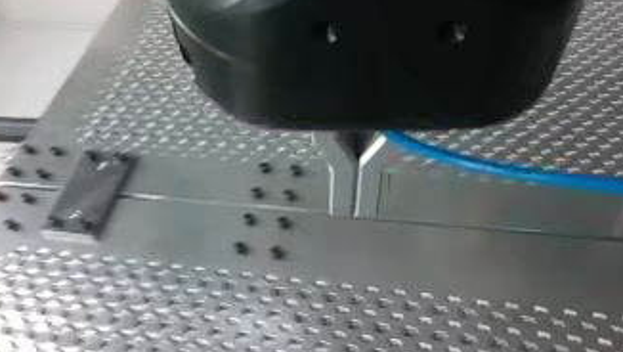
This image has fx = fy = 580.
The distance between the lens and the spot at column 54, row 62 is 74.8 in.
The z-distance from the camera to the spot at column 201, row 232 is 19.4 in.
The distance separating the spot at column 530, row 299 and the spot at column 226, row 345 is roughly 8.9 in.
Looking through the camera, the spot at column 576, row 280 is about 17.1 in away.
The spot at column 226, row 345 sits 16.8 in from the camera.
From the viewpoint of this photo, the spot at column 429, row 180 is 20.1 in away.
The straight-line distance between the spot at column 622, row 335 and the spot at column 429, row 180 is 7.4 in.
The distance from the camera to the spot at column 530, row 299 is 16.8 in.
